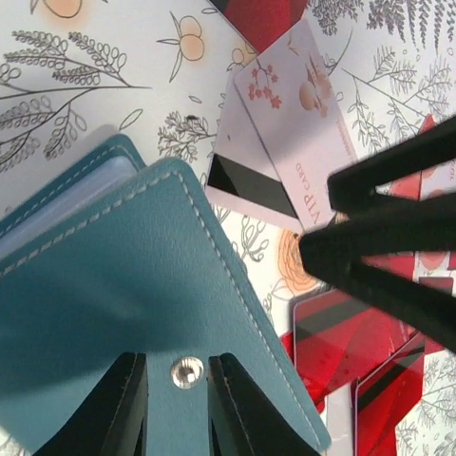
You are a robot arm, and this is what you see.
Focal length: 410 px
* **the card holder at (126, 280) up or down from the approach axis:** up
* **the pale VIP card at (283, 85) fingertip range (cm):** 12.9
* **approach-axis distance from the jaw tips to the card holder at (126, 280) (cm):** 0.6
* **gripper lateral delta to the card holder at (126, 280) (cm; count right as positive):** -1.2
